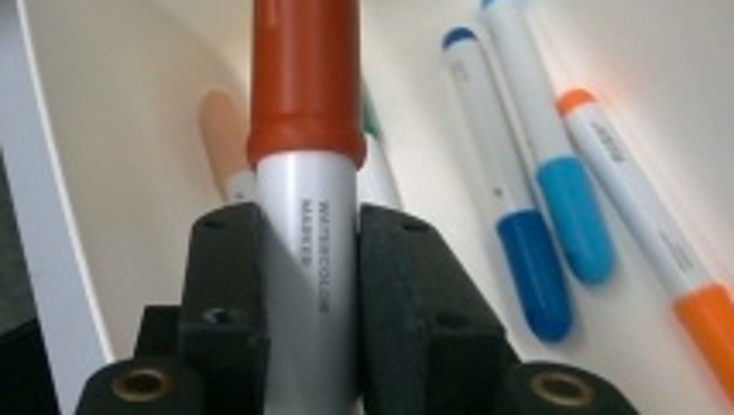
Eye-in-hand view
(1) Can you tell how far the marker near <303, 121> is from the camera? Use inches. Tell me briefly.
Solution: 4.0 in, roughly.
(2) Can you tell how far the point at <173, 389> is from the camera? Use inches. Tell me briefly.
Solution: 2.6 in, roughly.
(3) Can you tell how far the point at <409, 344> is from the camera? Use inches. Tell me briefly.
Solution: 3.1 in, roughly.
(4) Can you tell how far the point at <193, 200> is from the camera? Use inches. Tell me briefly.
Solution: 10.4 in, roughly.
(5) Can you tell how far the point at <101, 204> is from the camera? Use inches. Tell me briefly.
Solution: 7.1 in, roughly.
